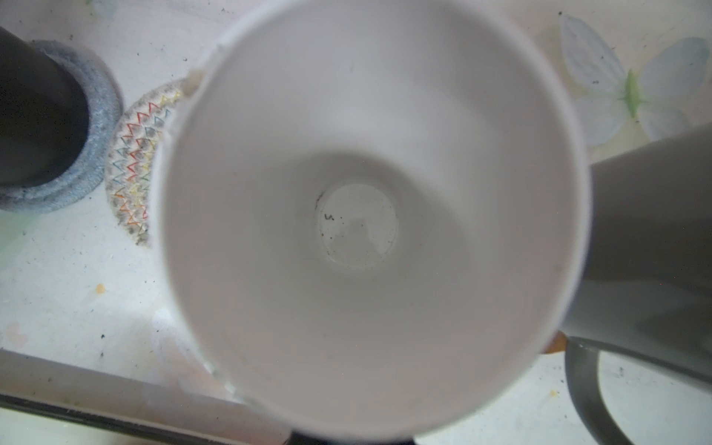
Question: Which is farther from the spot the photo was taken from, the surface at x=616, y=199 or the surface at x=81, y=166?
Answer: the surface at x=81, y=166

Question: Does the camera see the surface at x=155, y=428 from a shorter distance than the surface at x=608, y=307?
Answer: no

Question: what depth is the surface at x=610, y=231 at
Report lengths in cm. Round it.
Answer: around 8 centimeters

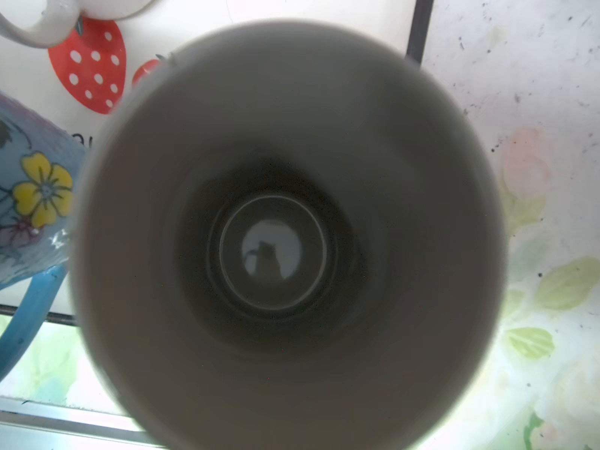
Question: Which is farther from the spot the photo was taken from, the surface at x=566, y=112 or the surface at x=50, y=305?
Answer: the surface at x=566, y=112

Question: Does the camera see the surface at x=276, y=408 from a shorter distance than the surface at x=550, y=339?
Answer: yes

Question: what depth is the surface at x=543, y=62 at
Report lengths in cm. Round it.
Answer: around 18 centimeters

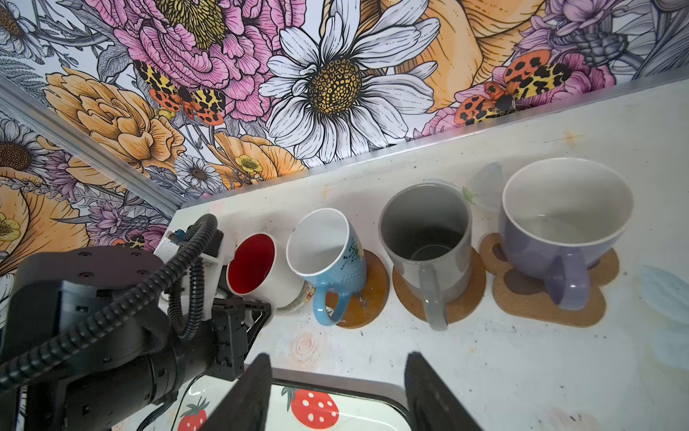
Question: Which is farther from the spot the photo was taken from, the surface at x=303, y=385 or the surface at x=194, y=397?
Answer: the surface at x=194, y=397

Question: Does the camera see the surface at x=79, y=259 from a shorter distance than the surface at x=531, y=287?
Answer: yes

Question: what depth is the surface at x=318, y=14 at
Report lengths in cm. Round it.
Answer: around 33 centimeters

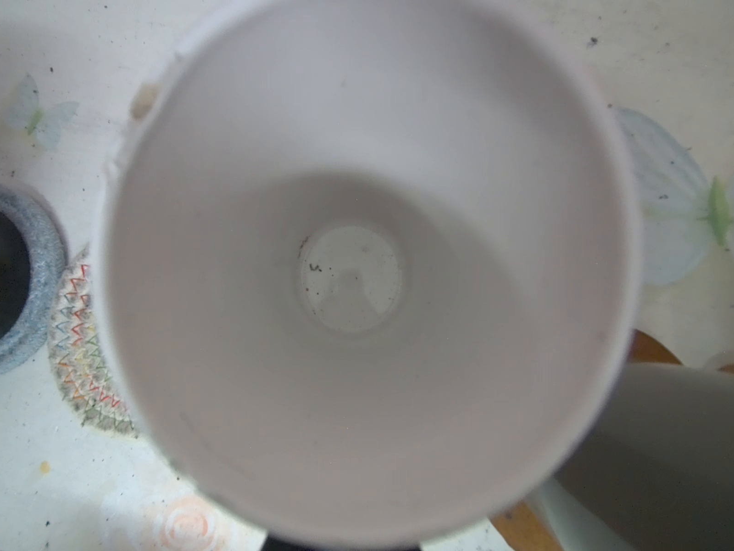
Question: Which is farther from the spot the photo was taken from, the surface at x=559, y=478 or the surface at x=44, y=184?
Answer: the surface at x=44, y=184

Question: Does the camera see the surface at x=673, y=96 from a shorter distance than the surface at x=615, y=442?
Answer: no

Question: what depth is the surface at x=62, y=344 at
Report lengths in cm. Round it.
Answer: around 15 centimeters

